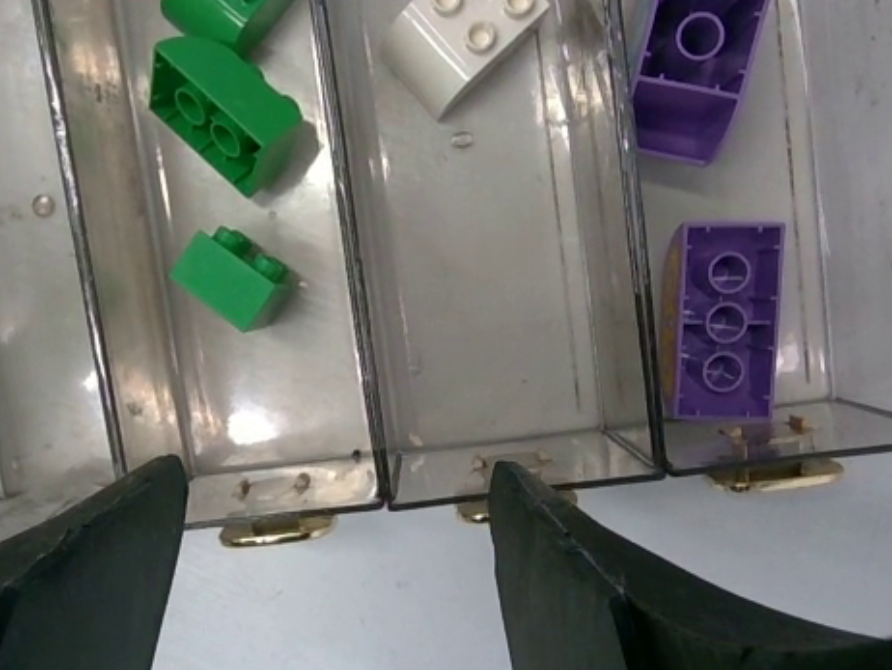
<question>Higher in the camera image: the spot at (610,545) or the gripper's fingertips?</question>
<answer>the gripper's fingertips</answer>
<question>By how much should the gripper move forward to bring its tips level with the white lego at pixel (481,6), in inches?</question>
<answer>6.5 inches</answer>
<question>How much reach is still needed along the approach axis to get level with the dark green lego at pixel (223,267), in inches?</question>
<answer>4.1 inches</answer>
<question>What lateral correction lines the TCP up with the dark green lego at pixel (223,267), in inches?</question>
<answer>1.6 inches left</answer>
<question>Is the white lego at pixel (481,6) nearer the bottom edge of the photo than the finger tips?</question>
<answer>no</answer>
